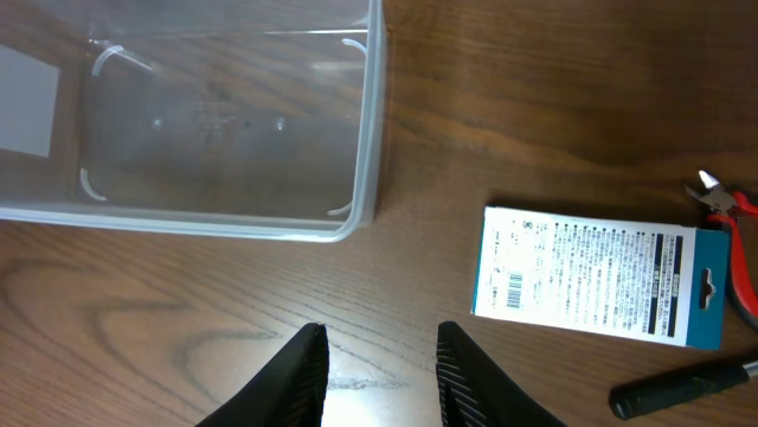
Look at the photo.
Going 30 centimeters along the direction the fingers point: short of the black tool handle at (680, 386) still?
No.

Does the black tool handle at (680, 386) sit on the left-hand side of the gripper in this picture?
No.

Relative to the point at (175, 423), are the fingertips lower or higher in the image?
Higher.

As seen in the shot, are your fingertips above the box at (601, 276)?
No.

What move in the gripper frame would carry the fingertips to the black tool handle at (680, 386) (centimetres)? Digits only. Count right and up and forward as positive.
[19.9, -13.6, 10.9]

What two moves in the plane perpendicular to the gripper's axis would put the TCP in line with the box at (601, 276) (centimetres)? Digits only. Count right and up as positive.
[14.7, -7.1]

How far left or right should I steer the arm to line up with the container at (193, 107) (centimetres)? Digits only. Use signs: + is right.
-16.5

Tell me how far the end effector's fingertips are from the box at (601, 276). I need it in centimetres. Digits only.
21.5

